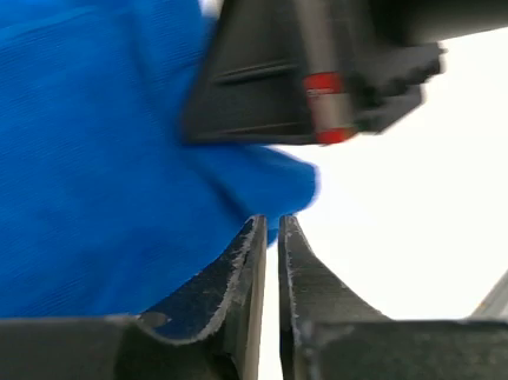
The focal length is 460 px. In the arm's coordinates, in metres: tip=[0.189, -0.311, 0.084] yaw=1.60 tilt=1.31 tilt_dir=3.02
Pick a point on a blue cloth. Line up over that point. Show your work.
Blue cloth: at (65, 204)
Going straight down, the gripper lands at: (205, 258)
Gap right in the image ≈ -0.059 m
Gap up in the image ≈ 0.014 m
Image right, in the arm's axes = (cos(yaw), sin(yaw)) = (cos(1.60), sin(1.60)) = (-0.029, 1.000)
Image up, in the arm's axes = (-sin(yaw), cos(yaw)) = (-1.000, -0.029)
Move = gap right × image right + gap up × image up = -0.059 × (-0.029, 1.000) + 0.014 × (-1.000, -0.029) = (-0.012, -0.059) m
New position = tip + move = (0.189, -0.311) + (-0.012, -0.059) = (0.177, -0.370) m
Distance to move = √((-0.012)² + (-0.059)²) = 0.060 m
Lined up already (within 0.02 m)? 0.060 ≥ 0.02, so no
